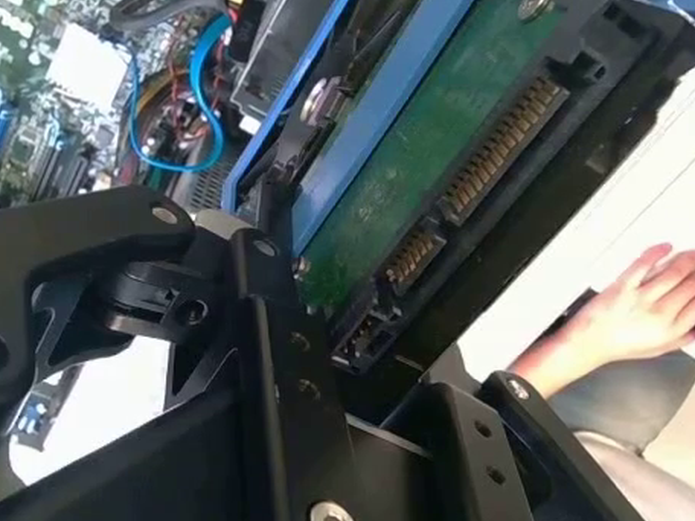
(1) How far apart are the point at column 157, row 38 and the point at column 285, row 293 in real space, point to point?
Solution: About 0.344 m, straight-line.
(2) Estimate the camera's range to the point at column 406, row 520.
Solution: Estimated at 0.083 m.
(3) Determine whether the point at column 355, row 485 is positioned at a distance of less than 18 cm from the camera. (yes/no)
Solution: Yes.
